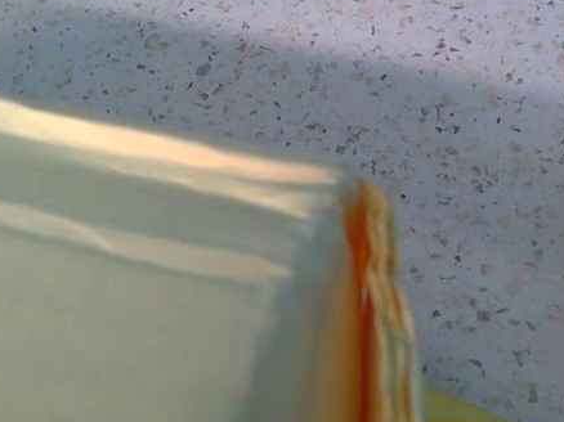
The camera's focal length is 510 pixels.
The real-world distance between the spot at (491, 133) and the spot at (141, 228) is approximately 4 in.
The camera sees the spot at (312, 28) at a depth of 6 in.
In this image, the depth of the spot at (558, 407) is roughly 4 in.
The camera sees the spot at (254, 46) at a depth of 6 in.
